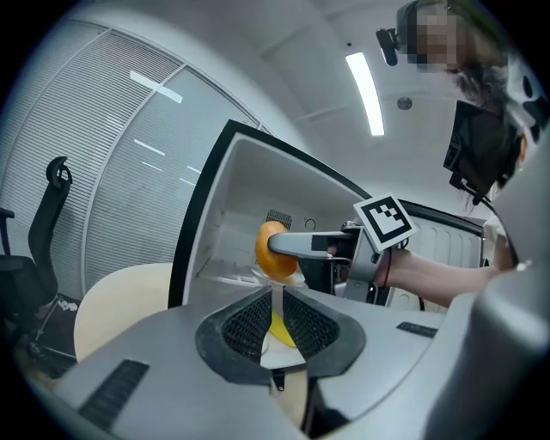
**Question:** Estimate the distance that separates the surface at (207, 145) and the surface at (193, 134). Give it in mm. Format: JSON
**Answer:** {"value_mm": 157}

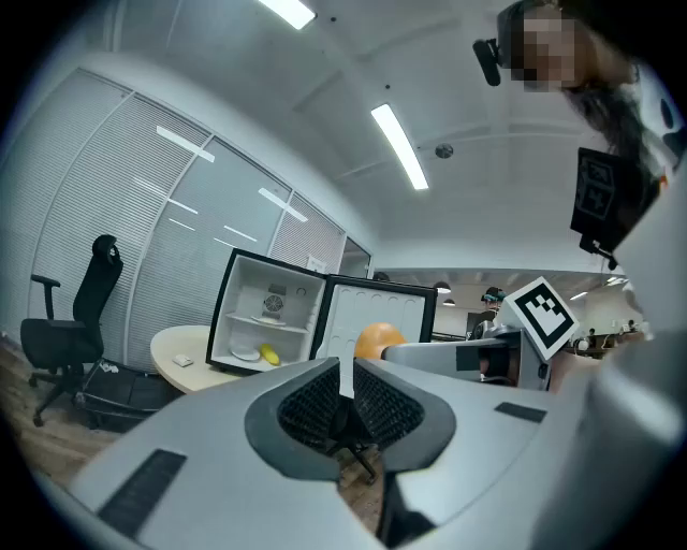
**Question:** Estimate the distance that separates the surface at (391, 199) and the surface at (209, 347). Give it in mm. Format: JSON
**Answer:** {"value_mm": 3415}

